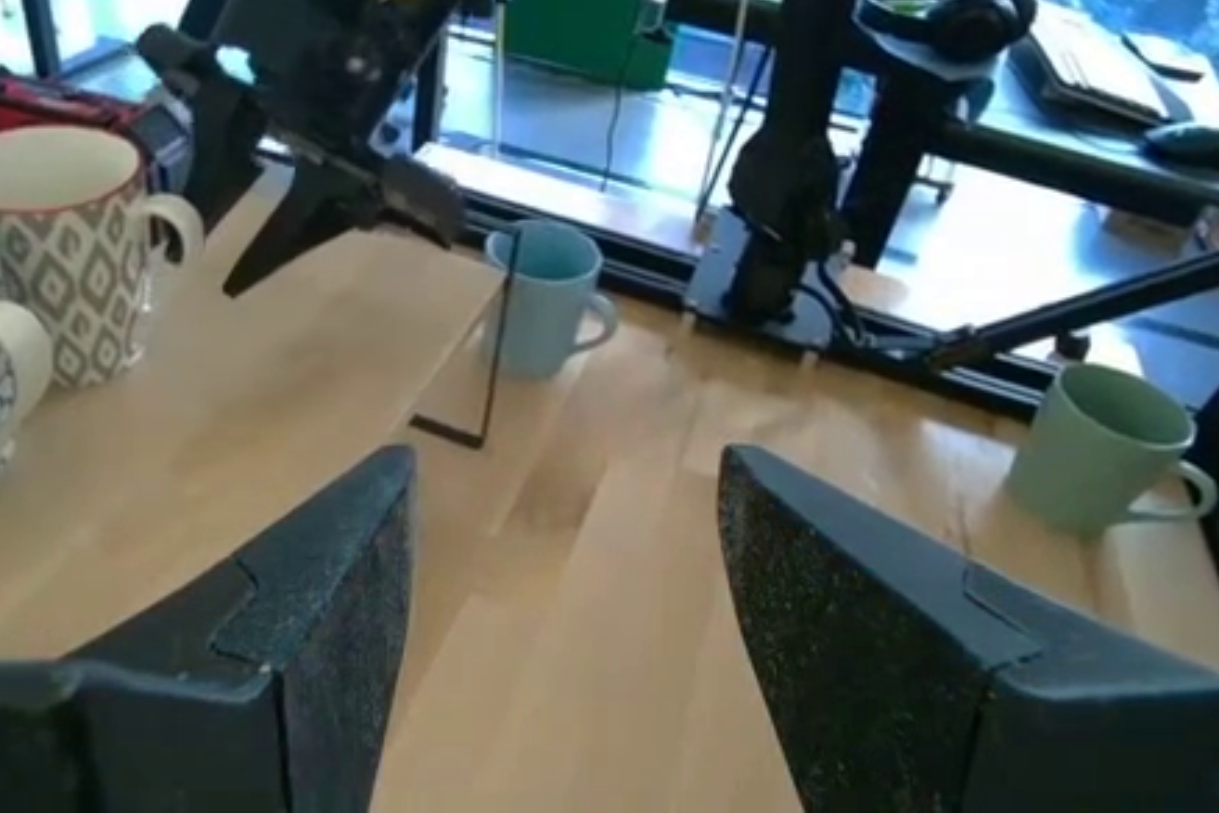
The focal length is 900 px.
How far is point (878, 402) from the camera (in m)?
0.752
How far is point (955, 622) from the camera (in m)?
0.064
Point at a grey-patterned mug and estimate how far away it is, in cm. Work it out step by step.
Pixel: (48, 182)
Opposite edges: (26, 128), (145, 329)
Apparent size = √((145 − 26)² + (329 − 128)²) = 234 px
Real size ≈ 10.8 cm
Distance from the camera = focal length × real size ÷ apparent size = 900 × 10.8 ÷ 234 = 41.5 cm
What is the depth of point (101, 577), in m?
0.357
